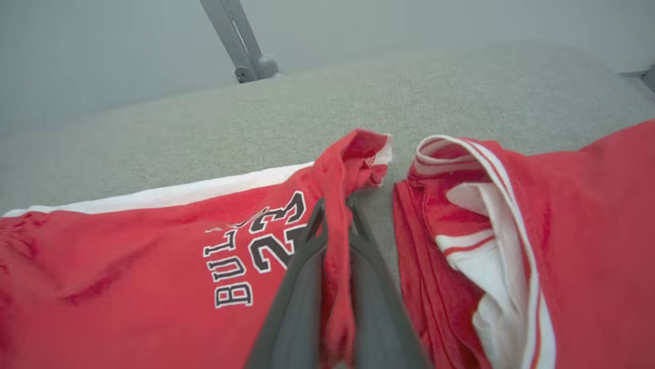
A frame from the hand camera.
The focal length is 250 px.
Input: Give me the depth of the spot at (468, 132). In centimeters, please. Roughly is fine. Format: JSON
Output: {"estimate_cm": 20}
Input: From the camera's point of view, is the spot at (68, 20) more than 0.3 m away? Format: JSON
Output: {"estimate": true}
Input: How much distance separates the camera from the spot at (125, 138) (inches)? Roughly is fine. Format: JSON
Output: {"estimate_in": 11}
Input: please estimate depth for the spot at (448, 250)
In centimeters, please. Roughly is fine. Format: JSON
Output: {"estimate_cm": 12}
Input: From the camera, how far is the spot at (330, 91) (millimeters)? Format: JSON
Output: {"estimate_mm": 266}
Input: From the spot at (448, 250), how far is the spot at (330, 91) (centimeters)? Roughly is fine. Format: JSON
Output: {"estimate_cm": 20}
